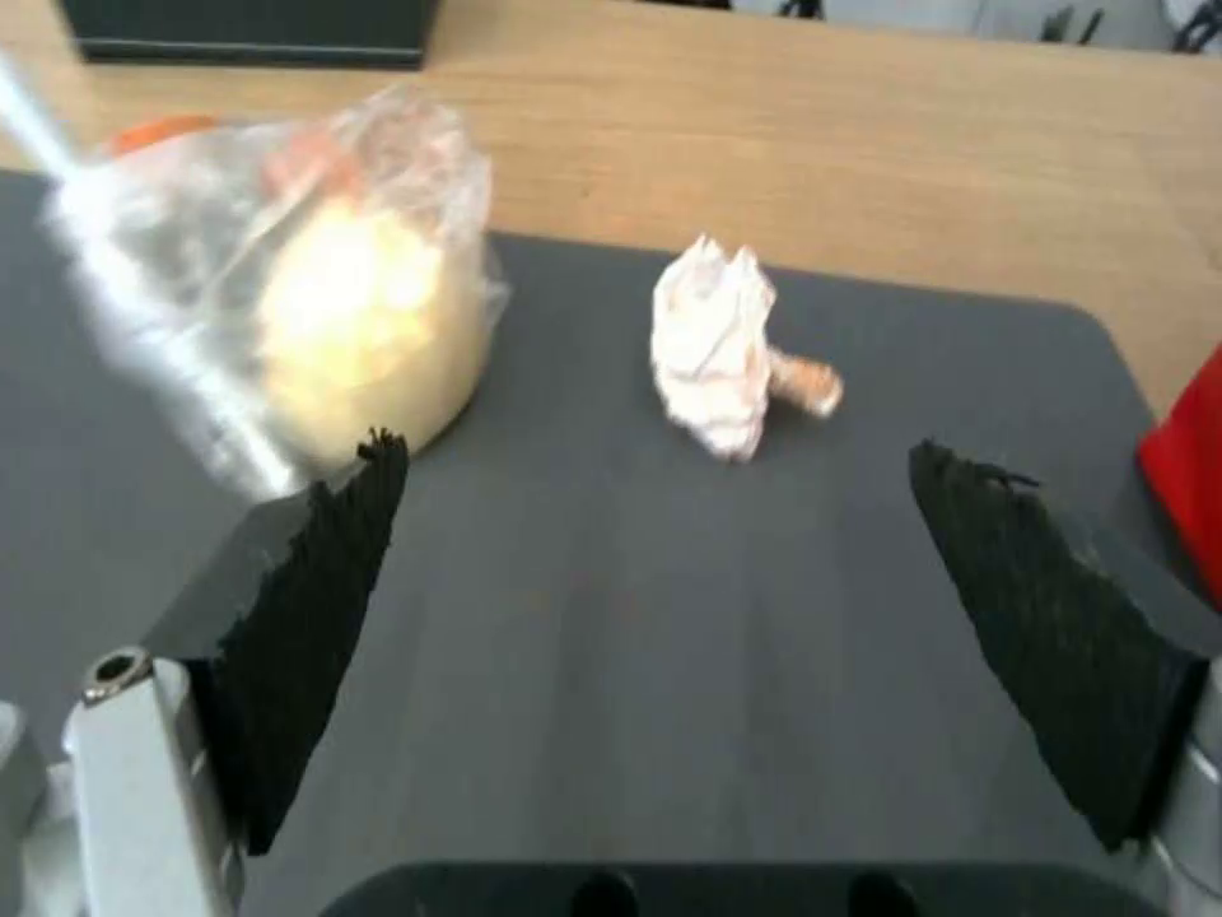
At its longest, the small orange-tipped scrap located at (805, 383) measures roughly 2.7 centimeters.
Depth-wise, of the small orange-tipped scrap located at (805, 383) and the plastic bag located at (320, 306), the nearer is the plastic bag.
The distance from the plastic bag located at (320, 306) to the crumpled white tissue located at (713, 344) is 12.2 centimeters.
The distance between the lens and the crumpled white tissue located at (713, 344) is 20.6 centimeters.
